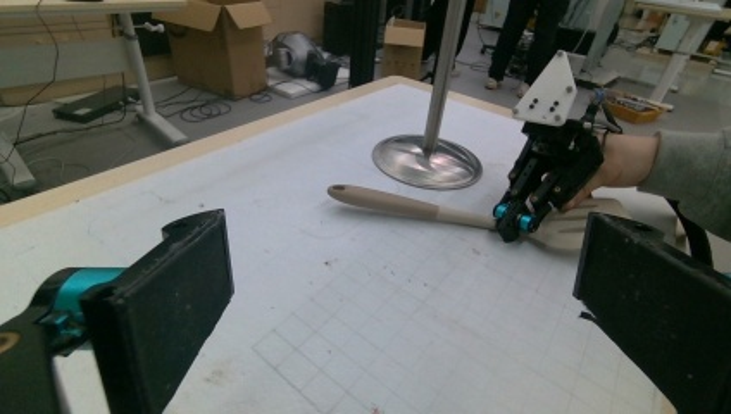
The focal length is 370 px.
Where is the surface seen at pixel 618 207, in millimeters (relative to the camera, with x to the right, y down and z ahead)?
(287, 2, 419)

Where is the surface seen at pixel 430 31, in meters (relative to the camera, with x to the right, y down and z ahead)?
(0.487, -1.284, 2.747)

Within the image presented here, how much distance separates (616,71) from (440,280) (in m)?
3.87

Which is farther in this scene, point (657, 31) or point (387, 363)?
point (657, 31)

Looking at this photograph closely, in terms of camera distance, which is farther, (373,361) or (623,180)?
(623,180)

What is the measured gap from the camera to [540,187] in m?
0.37

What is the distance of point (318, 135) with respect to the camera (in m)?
0.55

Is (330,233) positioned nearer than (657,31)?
Yes

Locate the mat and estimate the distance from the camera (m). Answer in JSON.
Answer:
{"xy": [345, 285], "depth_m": 0.316}

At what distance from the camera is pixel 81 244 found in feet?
1.08

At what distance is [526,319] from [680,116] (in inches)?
127.63

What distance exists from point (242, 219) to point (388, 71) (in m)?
2.48

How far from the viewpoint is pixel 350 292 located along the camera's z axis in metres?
0.31

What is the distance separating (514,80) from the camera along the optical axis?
2.97 metres

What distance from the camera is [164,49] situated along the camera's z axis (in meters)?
2.20

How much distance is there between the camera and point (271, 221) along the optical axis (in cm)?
37.7

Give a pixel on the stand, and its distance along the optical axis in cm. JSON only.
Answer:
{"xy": [428, 159], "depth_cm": 49.5}

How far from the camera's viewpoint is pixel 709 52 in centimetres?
332.8

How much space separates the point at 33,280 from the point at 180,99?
2.05 meters
